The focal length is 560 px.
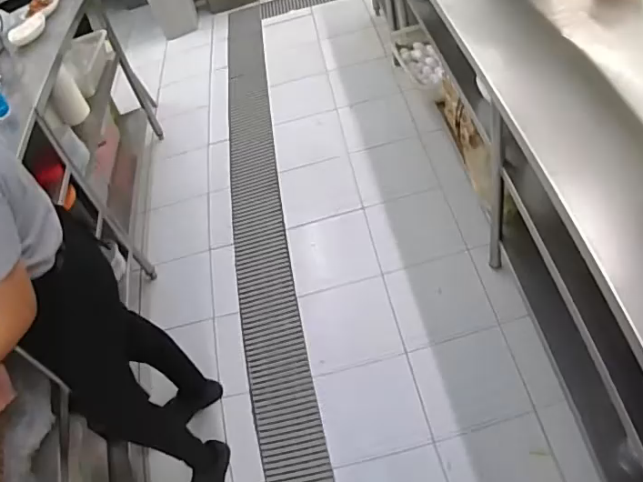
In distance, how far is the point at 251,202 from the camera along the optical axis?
233.5 centimetres

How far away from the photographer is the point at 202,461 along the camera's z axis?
1.573m

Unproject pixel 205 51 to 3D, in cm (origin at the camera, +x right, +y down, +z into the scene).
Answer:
(-71.9, -110.6, 315.3)

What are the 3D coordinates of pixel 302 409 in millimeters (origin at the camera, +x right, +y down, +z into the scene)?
(-73, 532, 1718)

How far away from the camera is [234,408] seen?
173.8cm

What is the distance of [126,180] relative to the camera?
227.0cm

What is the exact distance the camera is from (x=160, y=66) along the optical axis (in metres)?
3.167

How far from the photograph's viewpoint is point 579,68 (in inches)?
40.53

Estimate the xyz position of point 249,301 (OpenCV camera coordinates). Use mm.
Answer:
(-262, 217, 1995)

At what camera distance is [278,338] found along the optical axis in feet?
6.253

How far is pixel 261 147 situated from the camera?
2526mm

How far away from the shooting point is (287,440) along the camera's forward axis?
165.3cm

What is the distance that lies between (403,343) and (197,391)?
2.236 feet
